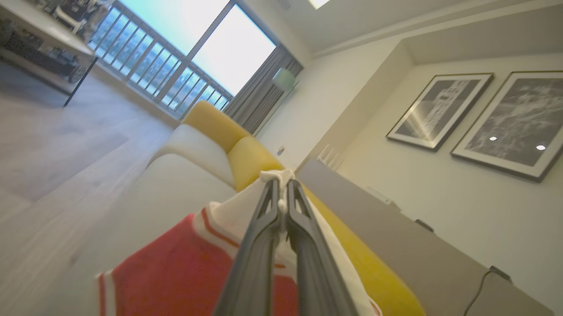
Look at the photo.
> I want to know how far the spot at pixel column 185, row 200 is from the camera.
(A) 1.350m
(B) 0.337m
(C) 0.851m
(D) 0.536m
(C) 0.851m
> How distant is the spot at pixel column 115, row 224 from the spot at pixel column 185, row 200?
(A) 0.285m
(B) 0.618m
(C) 1.341m
(A) 0.285m
> What's the distance to the spot at pixel column 268, row 113 from the camera position?
(A) 1.625m
(B) 0.747m
(C) 3.539m
(C) 3.539m
> I want to know how far the spot at pixel column 49, row 271 is from the camera.
(A) 0.641m
(B) 1.200m
(A) 0.641m
> Which is further into the scene, the spot at pixel column 237, row 128 or the spot at pixel column 367, row 70?
(A) the spot at pixel column 367, row 70
(B) the spot at pixel column 237, row 128
(B) the spot at pixel column 237, row 128
> depth of the spot at pixel column 371, row 237
(A) 0.455m
(B) 0.988m
(B) 0.988m
> What's the depth to the spot at pixel column 115, row 224?
(A) 0.576m
(B) 0.302m
(C) 0.158m
(A) 0.576m
